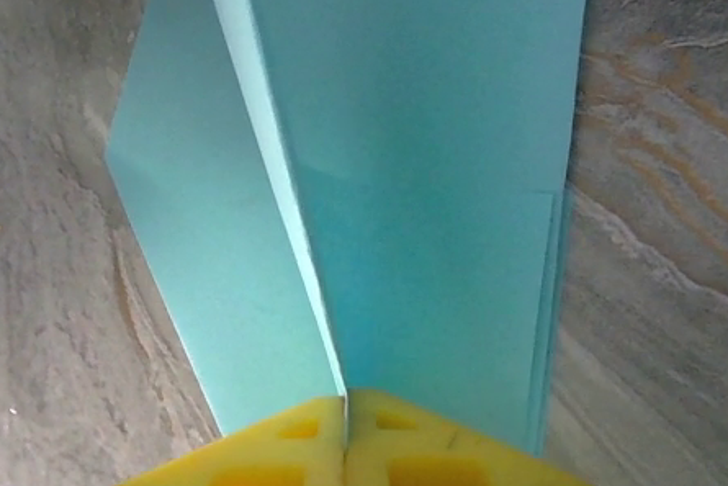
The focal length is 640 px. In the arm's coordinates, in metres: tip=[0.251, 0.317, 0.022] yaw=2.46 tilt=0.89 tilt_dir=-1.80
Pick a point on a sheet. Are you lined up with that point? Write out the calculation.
Sheet: pixel (452, 85)
Going straight down, the gripper lands at: (363, 424)
Error right in the picture ≈ 0.020 m
Error up in the picture ≈ 0.052 m
Picture right, in the arm's axes = (cos(yaw), sin(yaw)) = (cos(2.46), sin(2.46)) = (-0.777, 0.630)
Picture up, in the arm's axes = (-sin(yaw), cos(yaw)) = (-0.630, -0.777)
Move = error right × picture right + error up × picture up = 0.020 × (-0.777, 0.630) + 0.052 × (-0.630, -0.777) = (-0.048, -0.028) m
New position = tip + move = (0.251, 0.317) + (-0.048, -0.028) = (0.203, 0.289) m
Distance to move = √((-0.048)² + (-0.028)²) = 0.056 m
Lined up (within 0.02 m)? 0.056 ≥ 0.02, so no
